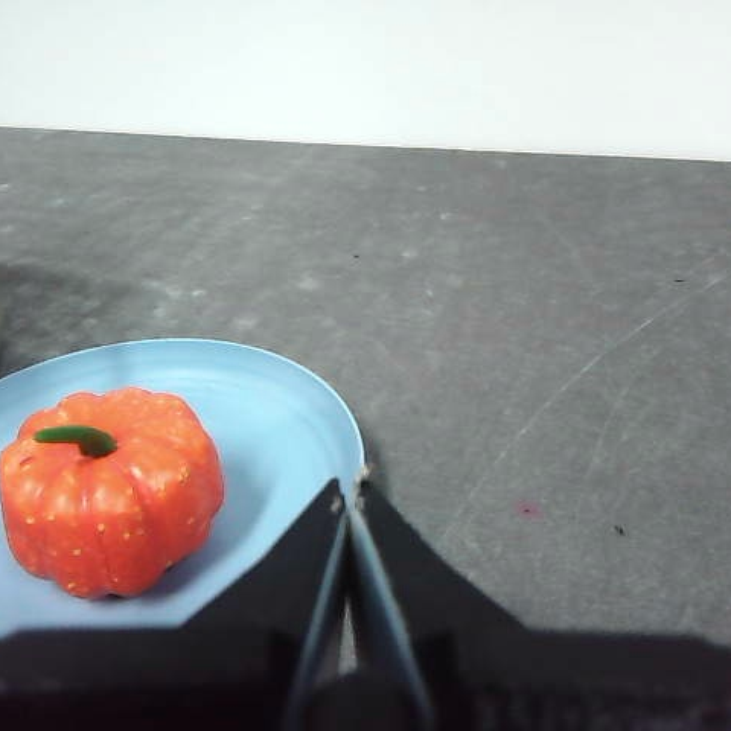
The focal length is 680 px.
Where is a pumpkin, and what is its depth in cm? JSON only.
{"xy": [113, 492], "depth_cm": 23.2}
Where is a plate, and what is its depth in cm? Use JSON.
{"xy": [261, 396], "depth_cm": 35.0}
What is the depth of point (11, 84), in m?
0.820
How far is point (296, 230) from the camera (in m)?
0.557
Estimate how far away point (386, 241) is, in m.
0.535
